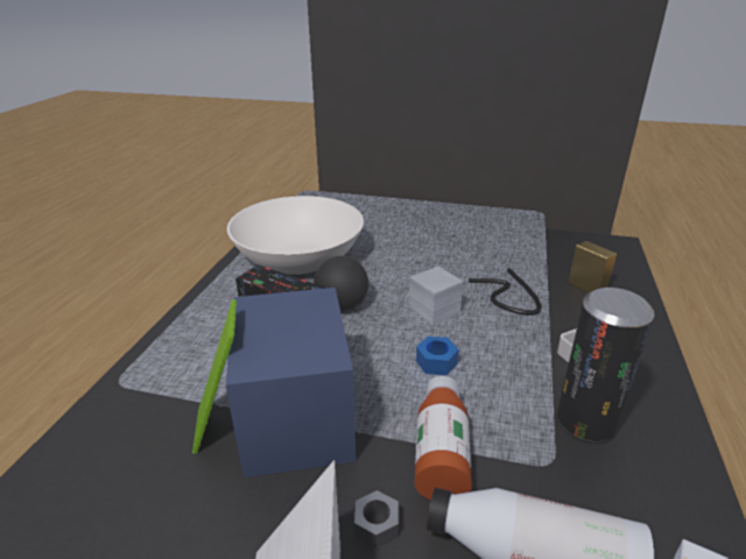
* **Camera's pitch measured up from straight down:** 59°
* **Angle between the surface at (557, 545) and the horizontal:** 42°
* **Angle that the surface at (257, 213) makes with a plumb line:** 25°
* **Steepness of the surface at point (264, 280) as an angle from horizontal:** 1°
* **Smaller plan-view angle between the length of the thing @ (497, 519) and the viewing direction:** 73°
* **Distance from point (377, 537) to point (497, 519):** 88mm
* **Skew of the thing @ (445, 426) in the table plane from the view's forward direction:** 7°
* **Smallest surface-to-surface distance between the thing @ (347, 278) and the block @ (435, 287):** 49mm
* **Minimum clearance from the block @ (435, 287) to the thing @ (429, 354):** 49mm
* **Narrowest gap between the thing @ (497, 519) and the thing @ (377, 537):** 21mm
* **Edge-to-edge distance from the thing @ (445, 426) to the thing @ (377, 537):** 19mm
